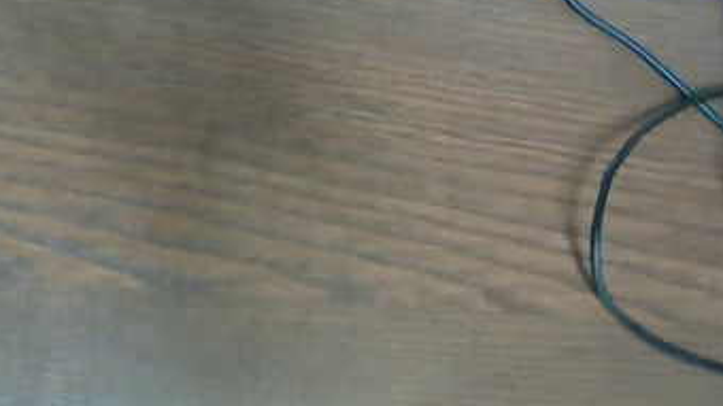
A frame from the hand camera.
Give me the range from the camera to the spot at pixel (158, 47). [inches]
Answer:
around 13.3 in
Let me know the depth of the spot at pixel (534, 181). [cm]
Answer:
around 38.4 cm
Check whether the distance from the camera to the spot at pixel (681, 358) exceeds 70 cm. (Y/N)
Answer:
N
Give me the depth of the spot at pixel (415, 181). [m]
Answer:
around 0.363 m
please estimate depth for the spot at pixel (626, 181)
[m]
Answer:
around 0.401 m
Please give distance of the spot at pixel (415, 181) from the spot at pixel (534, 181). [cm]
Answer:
around 6.7 cm
